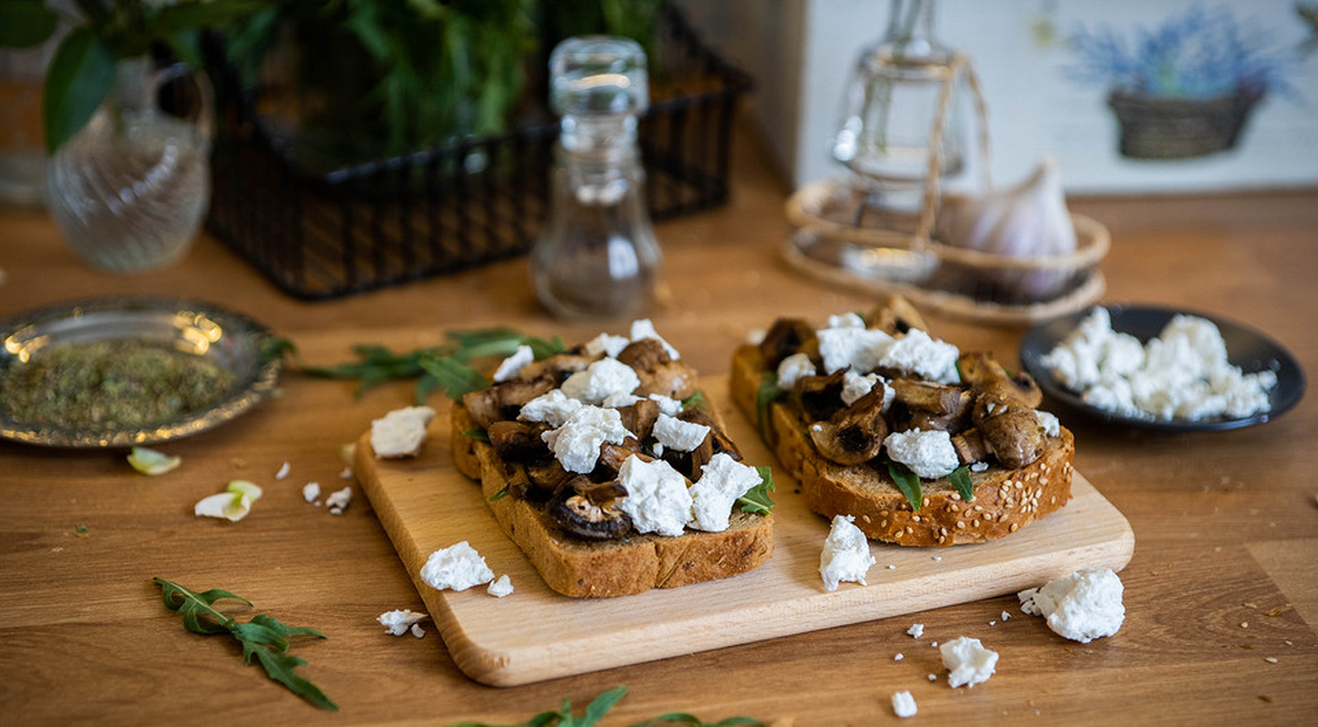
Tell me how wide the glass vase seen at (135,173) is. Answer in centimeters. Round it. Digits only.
10
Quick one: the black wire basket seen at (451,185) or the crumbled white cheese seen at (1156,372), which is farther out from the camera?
black wire basket
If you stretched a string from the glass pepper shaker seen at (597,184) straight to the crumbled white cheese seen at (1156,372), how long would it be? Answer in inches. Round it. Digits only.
10
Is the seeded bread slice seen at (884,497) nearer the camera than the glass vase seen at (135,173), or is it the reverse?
seeded bread slice
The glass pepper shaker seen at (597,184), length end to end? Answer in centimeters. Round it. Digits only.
13
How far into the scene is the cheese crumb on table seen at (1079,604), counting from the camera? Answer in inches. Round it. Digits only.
26
